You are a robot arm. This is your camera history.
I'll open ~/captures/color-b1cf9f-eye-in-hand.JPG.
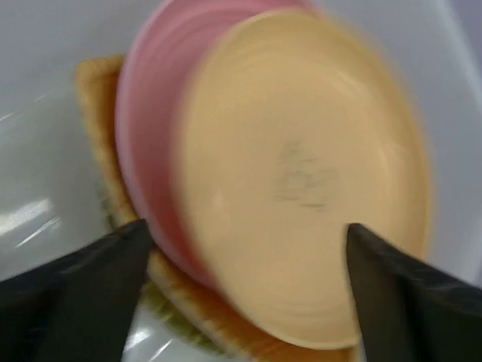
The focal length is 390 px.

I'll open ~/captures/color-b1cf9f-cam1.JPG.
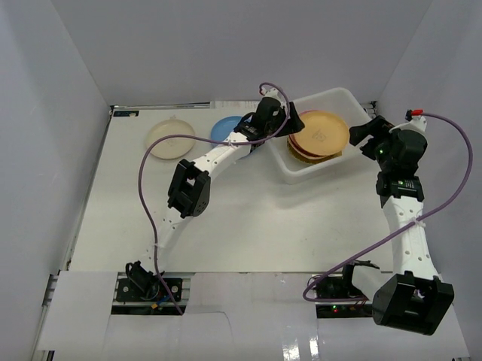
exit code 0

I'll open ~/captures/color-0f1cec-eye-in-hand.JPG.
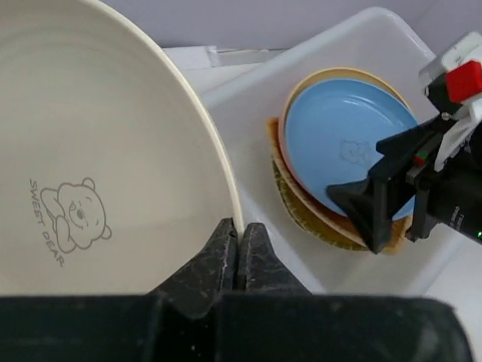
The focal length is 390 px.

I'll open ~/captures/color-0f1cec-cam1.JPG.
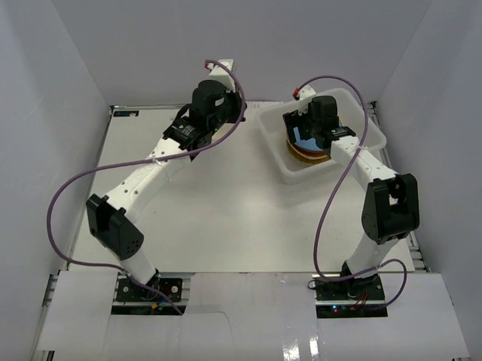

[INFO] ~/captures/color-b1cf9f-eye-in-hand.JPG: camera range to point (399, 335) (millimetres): 85
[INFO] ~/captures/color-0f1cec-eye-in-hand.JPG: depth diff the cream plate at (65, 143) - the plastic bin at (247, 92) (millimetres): -284
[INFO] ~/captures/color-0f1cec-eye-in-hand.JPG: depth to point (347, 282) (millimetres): 512
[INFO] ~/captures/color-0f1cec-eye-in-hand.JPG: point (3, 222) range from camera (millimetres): 182
